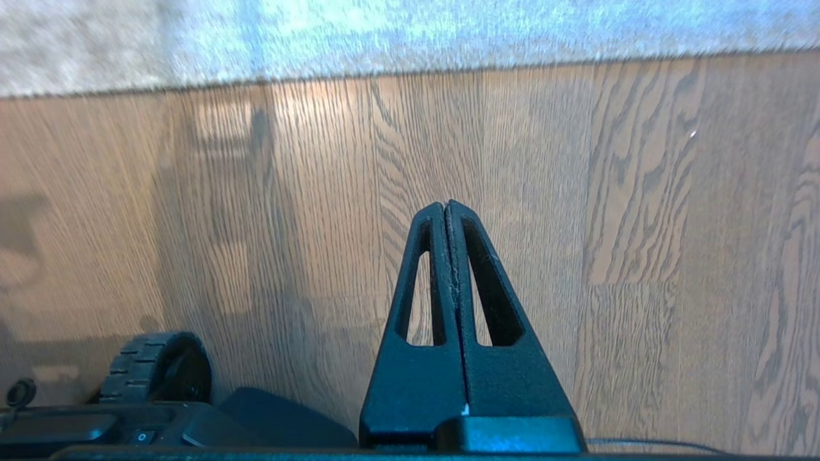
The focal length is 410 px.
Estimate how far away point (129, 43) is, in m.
0.44
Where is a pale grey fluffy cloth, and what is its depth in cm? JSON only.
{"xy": [81, 45], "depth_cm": 44.2}
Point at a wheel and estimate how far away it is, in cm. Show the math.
Position in the image: (161, 365)
Edge pixels: (110, 368), (209, 366)
Span in the image = √((209 - 110)² + (368 - 366)²) = 99 px
True span ≈ 11.5 cm
Depth = focal length × true span / span in the image = 410 × 11.5 / 99 = 47.6 cm
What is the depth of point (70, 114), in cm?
47.5
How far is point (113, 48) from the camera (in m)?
0.44
